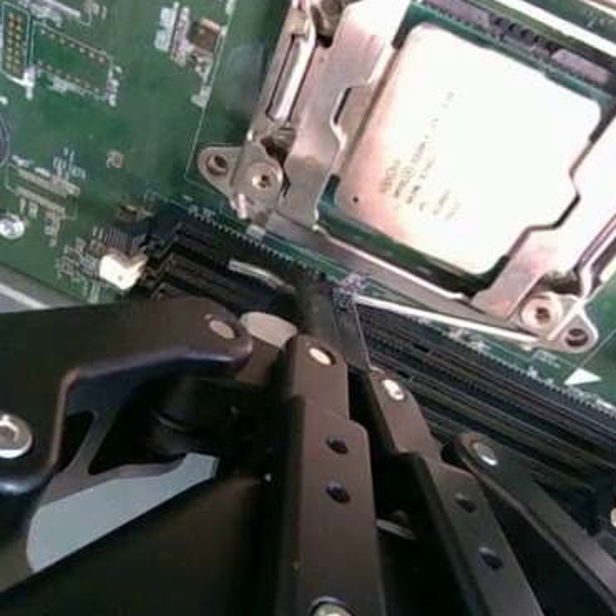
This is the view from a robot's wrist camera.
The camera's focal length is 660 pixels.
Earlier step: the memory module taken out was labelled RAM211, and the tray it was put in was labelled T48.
What's the length of the vector from the chip at 490,145 to the thin silver locking rod at 439,316, in centimeters?
4.4
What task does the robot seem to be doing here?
It seems to be working on a computer motherboard, with its gripper by the metal lever next to the processor socket.
For my lab report, what is the width of the chip at 490,145, in centimeters?
4.3
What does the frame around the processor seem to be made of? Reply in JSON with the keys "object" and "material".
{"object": "frame around the processor", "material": "metal"}
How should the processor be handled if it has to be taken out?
Hold it gently by its edges and lift it straight up, without touching the contacts underneath.
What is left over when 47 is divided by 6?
The remainder is 5, since 6 times 7 is 42.
Compare the chip at 490,145 with the green board at 68,55: which one is closer to the camera?
chip
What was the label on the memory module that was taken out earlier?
The memory module was labelled RAM211.
